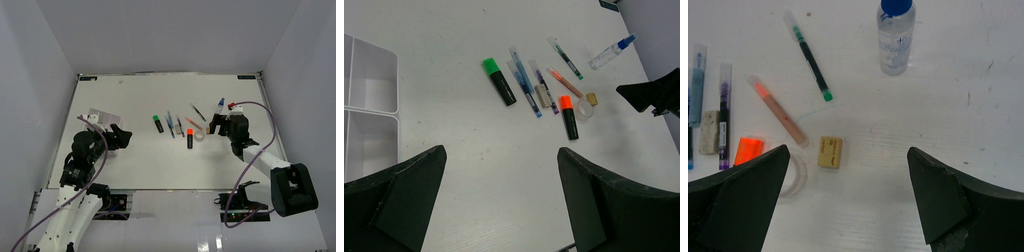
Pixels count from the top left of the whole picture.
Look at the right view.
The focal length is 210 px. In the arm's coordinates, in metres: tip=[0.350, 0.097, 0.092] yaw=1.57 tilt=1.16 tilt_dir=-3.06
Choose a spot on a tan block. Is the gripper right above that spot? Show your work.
Tan block: at (829, 152)
Where the gripper would land: (862, 162)
Error right in the image ≈ -0.032 m
Error up in the image ≈ 0.009 m
Image right, in the arm's axes = (cos(yaw), sin(yaw)) = (cos(1.57), sin(1.57)) = (0.001, 1.000)
Image up, in the arm's axes = (-sin(yaw), cos(yaw)) = (-1.000, 0.001)
Move = error right * image right + error up * image up = -0.032 * (0.001, 1.000) + 0.009 * (-1.000, 0.001) = (-0.009, -0.032) m
Target = tip + move = (0.350, 0.097) + (-0.009, -0.032) = (0.341, 0.065) m
Length of the move = sqrt((-0.009)^2 + (-0.032)^2) = 0.033 m
Lined up (within 0.02 m)? 0.033 >= 0.02, so no
